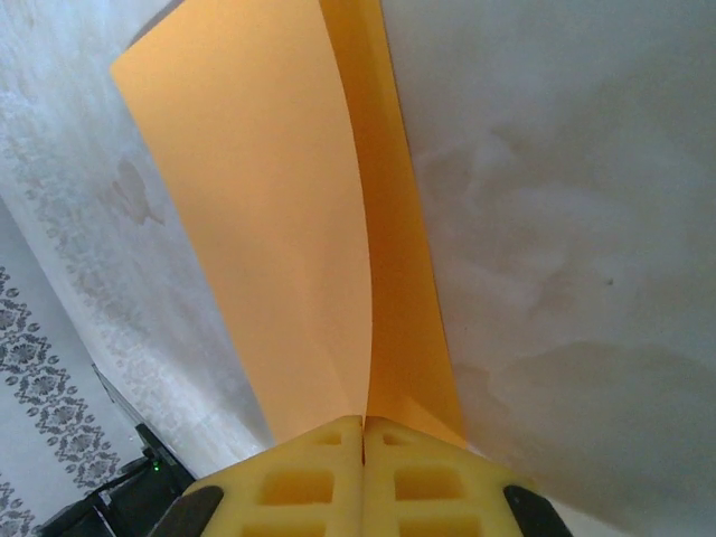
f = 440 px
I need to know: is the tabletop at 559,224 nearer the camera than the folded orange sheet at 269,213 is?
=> Yes.
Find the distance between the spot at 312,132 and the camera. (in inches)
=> I'd say 3.3 in.
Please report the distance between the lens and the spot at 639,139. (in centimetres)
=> The camera is 4.8 cm from the spot at 639,139.
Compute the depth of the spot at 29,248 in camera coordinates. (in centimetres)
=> Depth: 62.8 cm.
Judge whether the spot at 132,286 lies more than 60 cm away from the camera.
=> No.
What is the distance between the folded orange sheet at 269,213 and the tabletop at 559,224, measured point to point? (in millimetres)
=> ~70 mm
